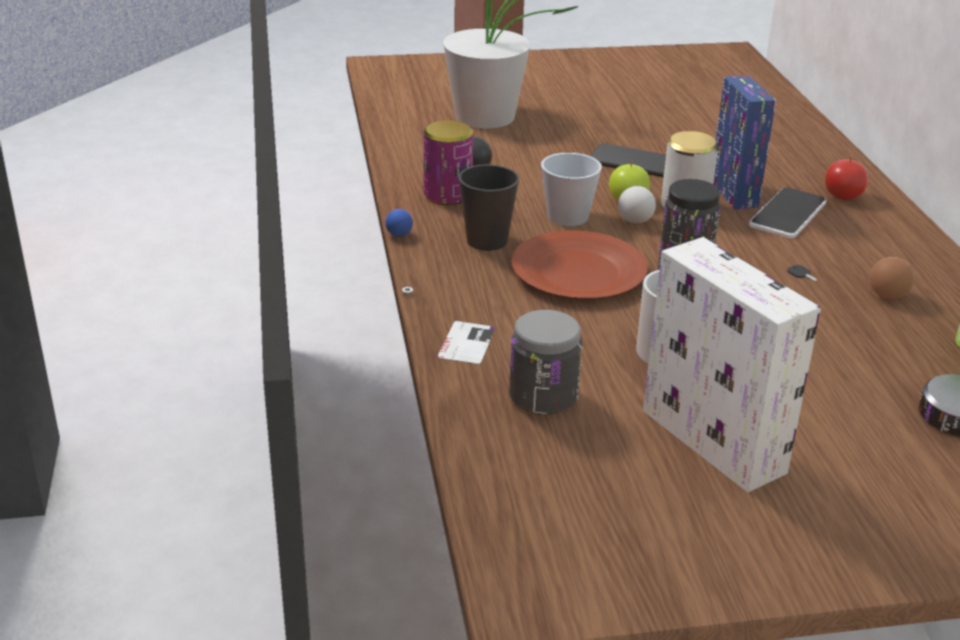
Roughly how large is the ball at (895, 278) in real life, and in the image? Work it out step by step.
True span ≈ 5.4 cm
Opposite edges: (870, 278), (913, 278)
Span in pixels = 913 − 870 = 43 px
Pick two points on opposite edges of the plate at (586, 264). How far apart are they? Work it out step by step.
True span ≈ 18.6 cm
Opposite edges: (512, 264), (647, 264)
Span in pixels = 647 − 512 = 135 px
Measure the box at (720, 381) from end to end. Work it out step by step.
True span ≈ 22.5 cm
Opposite edges: (705, 459), (744, 262)
Span in pixels = √((744 − 705)² + (459 − 262)²) = 201 px
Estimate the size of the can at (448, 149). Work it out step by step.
True span ≈ 12.5 cm
Opposite edges: (448, 120), (448, 204)
Span in pixels = 204 − 120 = 84 px
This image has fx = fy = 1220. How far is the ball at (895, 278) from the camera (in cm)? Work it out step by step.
Distance = focal length × true span ÷ span in pixels = 1220 × 5.4 ÷ 43 = 153.2 cm
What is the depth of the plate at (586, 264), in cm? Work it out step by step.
Distance = focal length × true span ÷ span in pixels = 1220 × 18.6 ÷ 135 = 168.1 cm
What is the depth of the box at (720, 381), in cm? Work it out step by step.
Distance = focal length × true span ÷ span in pixels = 1220 × 22.5 ÷ 201 = 136.6 cm
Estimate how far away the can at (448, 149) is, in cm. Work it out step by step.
Distance = focal length × true span ÷ span in pixels = 1220 × 12.5 ÷ 84 = 181.5 cm
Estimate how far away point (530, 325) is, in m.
1.391
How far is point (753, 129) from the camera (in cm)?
179.9
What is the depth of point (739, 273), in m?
1.272
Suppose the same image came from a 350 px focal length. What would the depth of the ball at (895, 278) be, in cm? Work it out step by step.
Distance = focal length × true span ÷ span in pixels = 350 × 5.4 ÷ 43 = 44.0 cm
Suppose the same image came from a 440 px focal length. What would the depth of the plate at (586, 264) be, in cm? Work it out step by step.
Distance = focal length × true span ÷ span in pixels = 440 × 18.6 ÷ 135 = 60.6 cm
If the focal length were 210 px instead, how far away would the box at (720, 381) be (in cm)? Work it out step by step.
Distance = focal length × true span ÷ span in pixels = 210 × 22.5 ÷ 201 = 23.5 cm
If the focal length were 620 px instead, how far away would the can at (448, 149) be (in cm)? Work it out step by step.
Distance = focal length × true span ÷ span in pixels = 620 × 12.5 ÷ 84 = 92.3 cm
